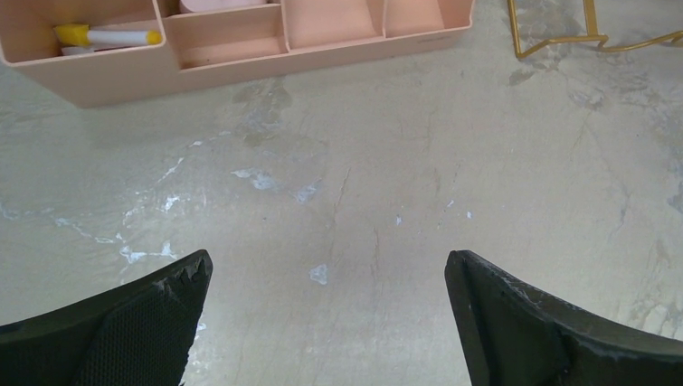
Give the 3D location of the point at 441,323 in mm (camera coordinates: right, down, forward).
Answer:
(92, 120, 355)

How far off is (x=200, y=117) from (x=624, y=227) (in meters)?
0.44

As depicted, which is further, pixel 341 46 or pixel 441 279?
pixel 441 279

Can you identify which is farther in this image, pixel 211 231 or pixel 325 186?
pixel 325 186

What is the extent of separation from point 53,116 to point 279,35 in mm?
181

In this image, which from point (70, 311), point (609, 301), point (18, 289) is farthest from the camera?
point (609, 301)

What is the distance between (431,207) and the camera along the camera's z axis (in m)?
0.36

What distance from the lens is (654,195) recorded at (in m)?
0.42

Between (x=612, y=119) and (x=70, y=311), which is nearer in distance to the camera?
(x=70, y=311)

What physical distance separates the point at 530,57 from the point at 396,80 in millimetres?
152

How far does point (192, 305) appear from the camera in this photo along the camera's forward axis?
13.3 cm

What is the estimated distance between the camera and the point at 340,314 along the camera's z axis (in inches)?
13.24

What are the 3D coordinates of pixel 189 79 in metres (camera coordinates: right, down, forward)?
(-0.114, -0.086, 0.295)

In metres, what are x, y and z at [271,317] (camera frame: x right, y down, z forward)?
(-0.057, 0.103, 0.324)

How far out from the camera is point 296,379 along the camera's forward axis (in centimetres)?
32.5

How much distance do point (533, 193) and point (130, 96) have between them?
1.217 ft

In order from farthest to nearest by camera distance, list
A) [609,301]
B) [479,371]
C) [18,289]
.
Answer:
[609,301] → [18,289] → [479,371]

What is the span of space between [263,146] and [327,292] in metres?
0.14

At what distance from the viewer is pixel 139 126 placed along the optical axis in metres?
0.31

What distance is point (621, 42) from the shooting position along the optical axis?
0.42m

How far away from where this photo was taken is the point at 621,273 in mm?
402

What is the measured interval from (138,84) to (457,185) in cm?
27.8

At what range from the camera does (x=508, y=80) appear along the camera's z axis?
1.263ft
